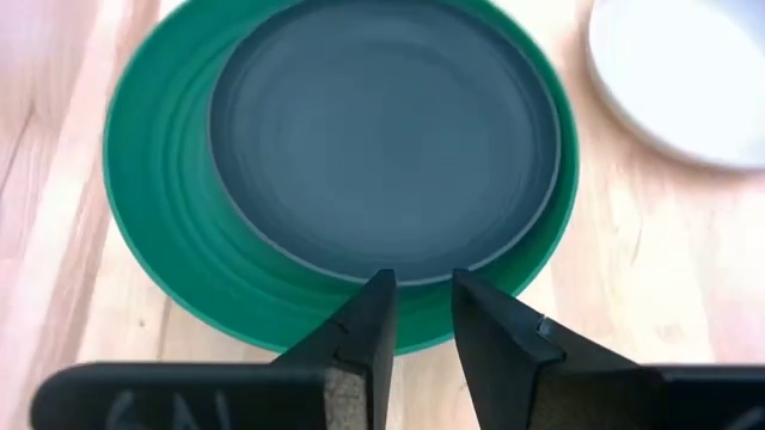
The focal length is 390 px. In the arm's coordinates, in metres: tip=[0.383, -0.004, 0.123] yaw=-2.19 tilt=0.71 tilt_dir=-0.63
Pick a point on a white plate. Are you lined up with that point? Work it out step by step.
White plate: pixel (675, 49)
Where the gripper would land if it went straight down: (405, 313)
Gap right in the picture: about 0.217 m
Gap up in the picture: about 0.207 m
Picture right, in the arm's axes = (cos(yaw), sin(yaw)) = (cos(-2.19), sin(-2.19)) = (-0.580, -0.814)
Picture up, in the arm's axes = (-sin(yaw), cos(yaw)) = (0.814, -0.580)
Move = gap right * picture right + gap up * picture up = 0.217 * (-0.580, -0.814) + 0.207 * (0.814, -0.580) = (0.043, -0.297) m
New position = tip + move = (0.383, -0.004) + (0.043, -0.297) = (0.426, -0.301) m
Distance to move = sqrt(0.043^2 + (-0.297)^2) = 0.300 m
Lined up (within 0.02 m)? 0.300 >= 0.02, so no
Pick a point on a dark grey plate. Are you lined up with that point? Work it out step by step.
Dark grey plate: pixel (386, 133)
Where the gripper would land if it went straight down: (405, 313)
Gap right in the picture: about -0.009 m
Gap up in the picture: about 0.104 m
Picture right, in the arm's axes = (cos(yaw), sin(yaw)) = (cos(-2.19), sin(-2.19)) = (-0.580, -0.814)
Picture up, in the arm's axes = (-sin(yaw), cos(yaw)) = (0.814, -0.580)
Move = gap right * picture right + gap up * picture up = -0.009 * (-0.580, -0.814) + 0.104 * (0.814, -0.580) = (0.090, -0.053) m
New position = tip + move = (0.383, -0.004) + (0.090, -0.053) = (0.473, -0.057) m
Distance to move = sqrt(0.090^2 + (-0.053)^2) = 0.104 m
Lined up (within 0.02 m)? 0.104 >= 0.02, so no
